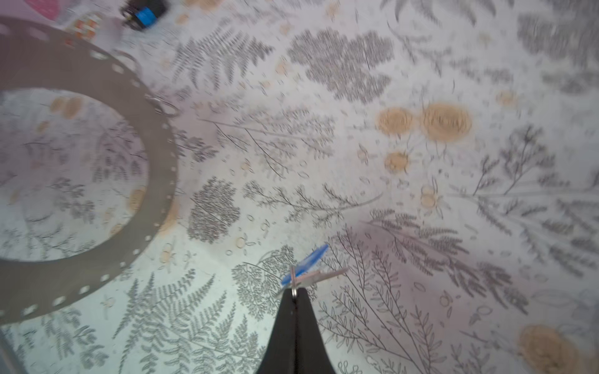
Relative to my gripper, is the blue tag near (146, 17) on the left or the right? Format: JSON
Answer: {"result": "left"}
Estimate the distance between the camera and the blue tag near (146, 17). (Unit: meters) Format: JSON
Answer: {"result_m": 0.328}
